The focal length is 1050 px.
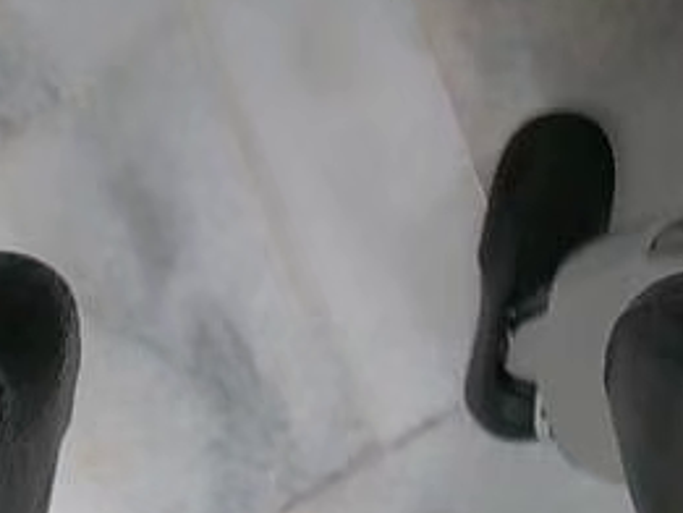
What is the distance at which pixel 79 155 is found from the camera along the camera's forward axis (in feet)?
2.051

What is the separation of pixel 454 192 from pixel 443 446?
0.508 feet

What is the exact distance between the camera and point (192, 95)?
61.9 cm

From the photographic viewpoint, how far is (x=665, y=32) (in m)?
0.610

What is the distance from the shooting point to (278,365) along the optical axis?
0.640m

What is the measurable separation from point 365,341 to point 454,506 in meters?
0.117

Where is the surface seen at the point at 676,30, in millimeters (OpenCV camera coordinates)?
(189, -128, 610)

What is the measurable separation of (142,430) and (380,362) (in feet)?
0.507

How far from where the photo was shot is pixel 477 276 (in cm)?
63.1

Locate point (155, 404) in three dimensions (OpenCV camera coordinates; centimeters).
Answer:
(-11.5, 9.3, 64.5)

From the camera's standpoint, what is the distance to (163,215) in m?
0.629

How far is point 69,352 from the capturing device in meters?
0.102

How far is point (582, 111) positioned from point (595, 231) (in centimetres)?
7.0

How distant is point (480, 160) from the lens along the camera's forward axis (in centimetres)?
62.2

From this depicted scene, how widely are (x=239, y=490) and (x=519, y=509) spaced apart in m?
0.173

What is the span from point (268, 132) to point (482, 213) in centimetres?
13.5

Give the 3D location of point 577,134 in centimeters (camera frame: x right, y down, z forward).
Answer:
(13.4, -6.9, 61.1)

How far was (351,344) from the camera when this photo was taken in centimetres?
63.8
